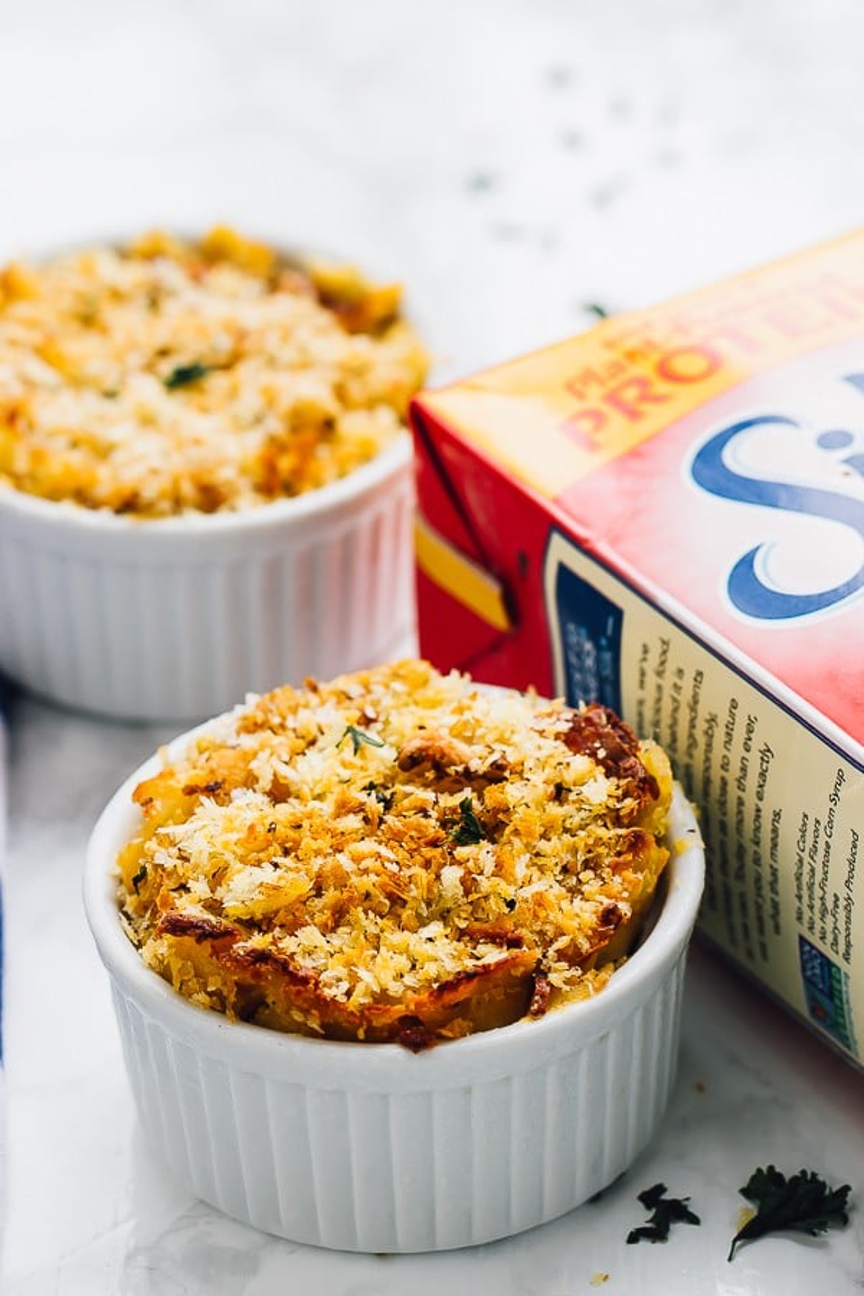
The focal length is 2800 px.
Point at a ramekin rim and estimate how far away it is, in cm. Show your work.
Location: (382, 1054)
Edges: (101, 955), (671, 964)
Size in the image = sqrt((671 - 101)^2 + (964 - 955)^2) = 570 px
Real size ≈ 8.5 cm
Depth = focal length * real size / size in the image = 2800 * 8.5 / 570 = 41.8 cm
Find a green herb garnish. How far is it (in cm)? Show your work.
Location: (791, 1204)
Edges: (739, 1229), (847, 1198)
Size in the image = sqrt((847 - 739)^2 + (1229 - 1198)^2) = 112 px
Real size ≈ 1.8 cm
Depth = focal length * real size / size in the image = 2800 * 1.8 / 112 = 45.0 cm
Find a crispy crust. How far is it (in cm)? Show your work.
Location: (395, 856)
Edges: (123, 886), (663, 830)
Size in the image = sqrt((663 - 123)^2 + (886 - 830)^2) = 543 px
Real size ≈ 8.3 cm
Depth = focal length * real size / size in the image = 2800 * 8.3 / 543 = 42.8 cm
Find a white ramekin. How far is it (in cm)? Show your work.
Location: (396, 1099)
Edges: (133, 1090), (668, 1090)
Size in the image = 668 - 133 = 535 px
Real size ≈ 8.1 cm
Depth = focal length * real size / size in the image = 2800 * 8.1 / 535 = 42.4 cm
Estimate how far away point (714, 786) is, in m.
0.456
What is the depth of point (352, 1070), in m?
0.409
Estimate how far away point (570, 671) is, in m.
0.484
